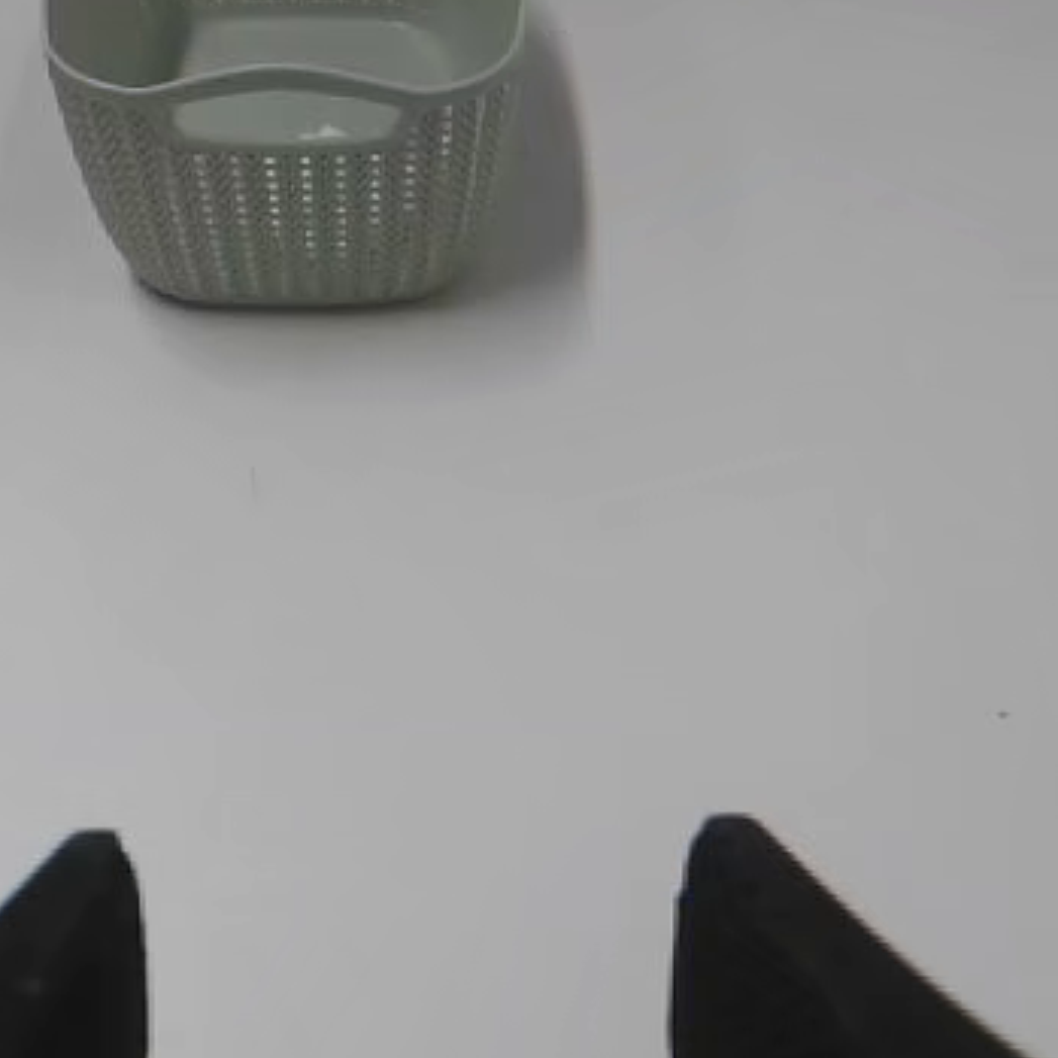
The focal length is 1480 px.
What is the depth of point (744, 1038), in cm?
10.2
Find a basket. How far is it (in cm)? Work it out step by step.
Pixel: (295, 147)
Endpoints: (71, 131), (507, 131)
Span in the image = 507 - 71 = 436 px
Real span ≈ 12.9 cm
Distance = focal length × real span / span in the image = 1480 × 12.9 / 436 = 43.8 cm
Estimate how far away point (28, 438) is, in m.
0.452
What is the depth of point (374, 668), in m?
0.400
